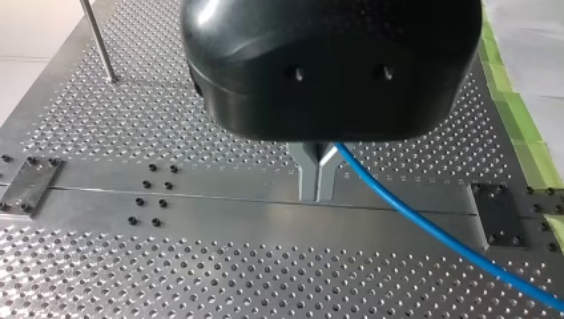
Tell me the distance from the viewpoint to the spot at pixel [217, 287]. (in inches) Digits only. 18.2
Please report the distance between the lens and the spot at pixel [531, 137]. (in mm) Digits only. 630
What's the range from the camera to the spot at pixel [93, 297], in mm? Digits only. 453
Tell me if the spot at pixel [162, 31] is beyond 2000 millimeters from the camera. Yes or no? no
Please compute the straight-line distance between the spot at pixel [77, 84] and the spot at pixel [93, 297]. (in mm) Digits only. 402
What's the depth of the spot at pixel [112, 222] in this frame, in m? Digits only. 0.515
